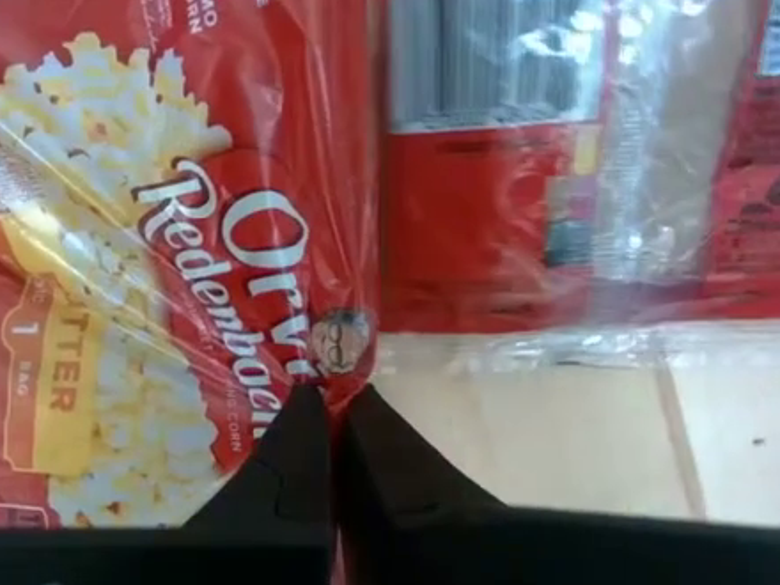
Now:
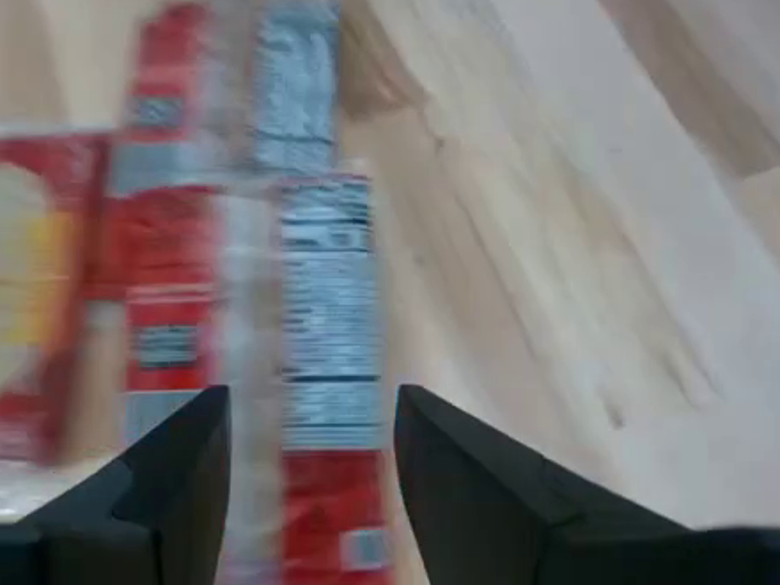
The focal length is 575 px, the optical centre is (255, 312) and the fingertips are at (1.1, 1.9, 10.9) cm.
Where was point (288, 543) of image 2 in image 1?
[719, 245]
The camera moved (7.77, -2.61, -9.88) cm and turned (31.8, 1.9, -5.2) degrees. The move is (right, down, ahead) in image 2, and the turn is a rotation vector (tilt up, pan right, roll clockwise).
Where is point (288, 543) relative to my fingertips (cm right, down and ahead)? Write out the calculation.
Match in image 1: (719, 245)
Lens distortion: small
Corrected for the turn = (719, 245) rotated by (-31.8, -1.9, 5.2) degrees = (729, 627)
Disparity in x = 729 - 288 = 441 px
Pixels from centre = 729 - 255 = 474 px
Depth = (focal length * move right - pixels from centre * move ahead) / disparity = (575 * 7.77 - 474 * (-9.88)) / 441 = (4467.75 - (-4683.12)) / 441 = 9150.87 / 441 = 20.8 cm
Right of the camera = (x - centre x) * depth / focal length = (288 - 255) * 20.8 / 575 = 1.2 cm
Down from the camera = (y - centre y) * depth / focal length = (543 - 312) * 20.8 / 575 = 8.4 cm
Offset = (right, down, depth) - fingertips = (1.2, 8.4, 20.8) - (1.1, 1.9, 10.9) = (0.1, 6.5, 9.9) cm
Would the fingertips close on that exact spot? no
